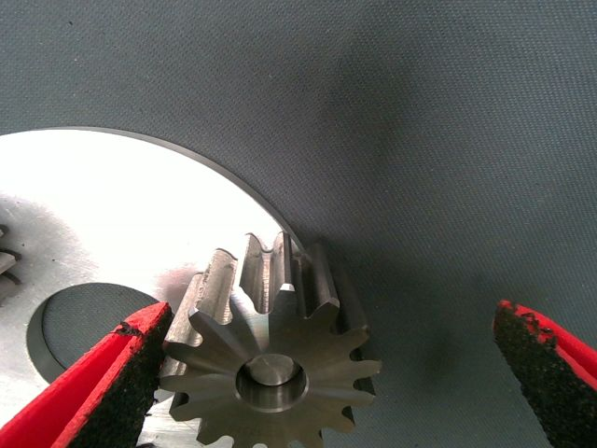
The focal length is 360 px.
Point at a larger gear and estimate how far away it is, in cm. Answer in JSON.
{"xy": [272, 371], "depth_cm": 8.5}
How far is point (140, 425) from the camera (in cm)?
7.8
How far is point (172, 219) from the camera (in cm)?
9.7
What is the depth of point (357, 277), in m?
0.115
